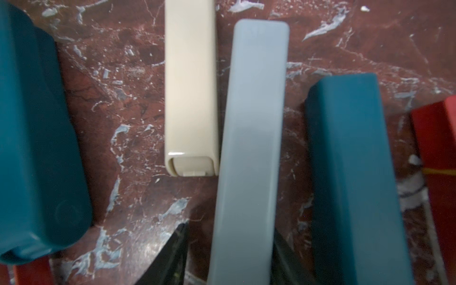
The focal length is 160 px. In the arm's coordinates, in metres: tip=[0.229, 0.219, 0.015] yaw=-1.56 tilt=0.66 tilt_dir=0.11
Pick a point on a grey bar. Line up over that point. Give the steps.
Grey bar: at (249, 148)
Going straight down, the gripper lands at: (225, 232)
Gap right in the image: about 0.013 m
Gap up in the image: about 0.043 m
Image right, in the arm's axes = (cos(yaw), sin(yaw)) = (cos(-1.56), sin(-1.56)) = (0.011, -1.000)
Image up, in the arm's axes = (-sin(yaw), cos(yaw)) = (1.000, 0.011)
Move = gap right * image right + gap up * image up = 0.013 * (0.011, -1.000) + 0.043 * (1.000, 0.011) = (0.043, -0.013) m
Goal = tip + move = (0.229, 0.219) + (0.043, -0.013) = (0.272, 0.206) m
Distance to move = sqrt(0.043^2 + (-0.013)^2) = 0.045 m
Lined up already (within 0.02 m)? 0.045 >= 0.02, so no
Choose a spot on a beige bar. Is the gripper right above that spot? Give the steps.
Beige bar: at (191, 86)
Going straight down, the gripper lands at: (225, 232)
Gap right in the image: about -0.015 m
Gap up in the image: about 0.071 m
Image right, in the arm's axes = (cos(yaw), sin(yaw)) = (cos(-1.56), sin(-1.56)) = (0.011, -1.000)
Image up, in the arm's axes = (-sin(yaw), cos(yaw)) = (1.000, 0.011)
Move = gap right * image right + gap up * image up = -0.015 * (0.011, -1.000) + 0.071 * (1.000, 0.011) = (0.071, 0.016) m
Goal = tip + move = (0.229, 0.219) + (0.071, 0.016) = (0.300, 0.235) m
Distance to move = sqrt(0.071^2 + 0.016^2) = 0.073 m
Lined up (within 0.02 m)? 0.073 >= 0.02, so no
